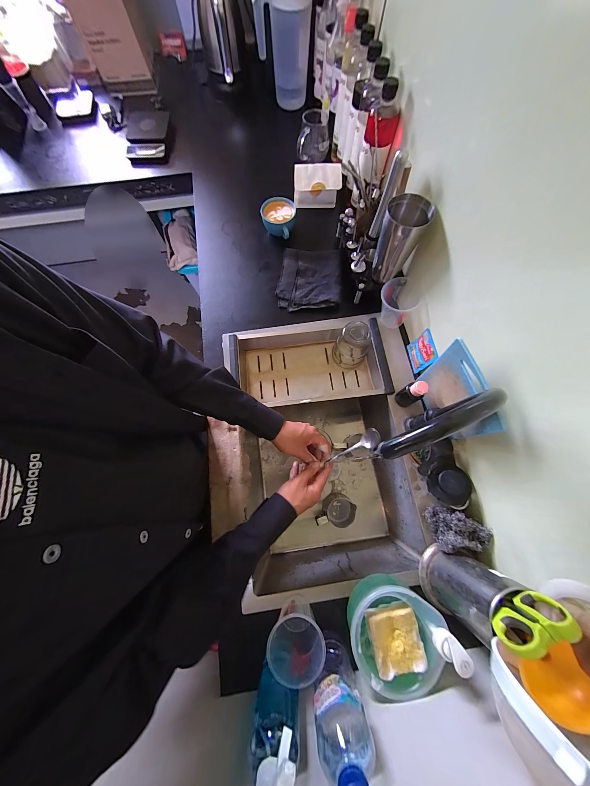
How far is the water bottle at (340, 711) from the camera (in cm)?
32.9
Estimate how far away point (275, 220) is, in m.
0.680
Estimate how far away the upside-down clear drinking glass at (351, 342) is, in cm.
61.7
